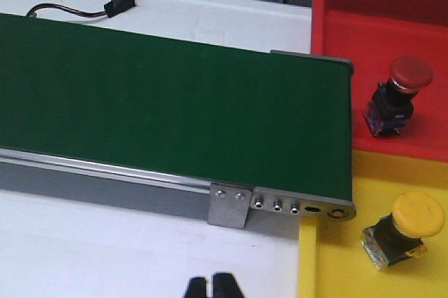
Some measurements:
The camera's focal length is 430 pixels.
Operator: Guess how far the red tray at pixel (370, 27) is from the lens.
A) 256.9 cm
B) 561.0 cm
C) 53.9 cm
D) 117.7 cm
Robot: C) 53.9 cm
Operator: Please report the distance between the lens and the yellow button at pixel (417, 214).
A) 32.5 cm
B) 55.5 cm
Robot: A) 32.5 cm
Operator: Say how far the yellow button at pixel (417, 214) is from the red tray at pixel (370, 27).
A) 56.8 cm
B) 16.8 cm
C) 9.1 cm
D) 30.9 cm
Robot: D) 30.9 cm
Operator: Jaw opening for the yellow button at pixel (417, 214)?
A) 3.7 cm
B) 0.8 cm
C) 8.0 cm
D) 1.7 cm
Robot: A) 3.7 cm
